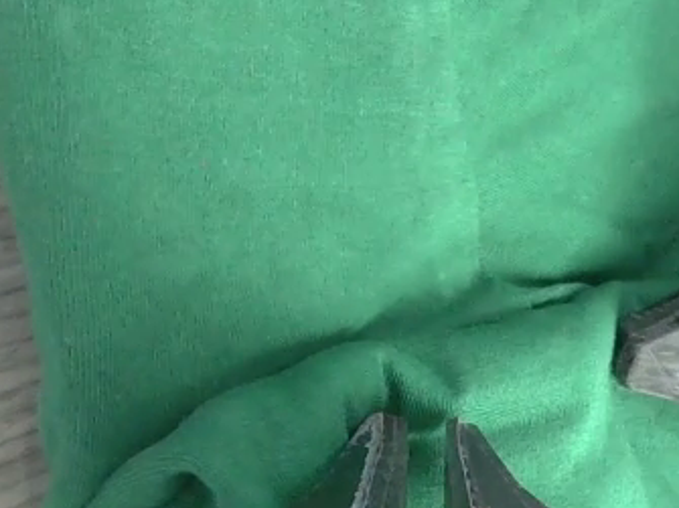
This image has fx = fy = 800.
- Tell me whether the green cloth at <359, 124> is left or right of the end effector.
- Left
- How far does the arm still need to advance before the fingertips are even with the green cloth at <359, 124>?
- Around 4.0 cm
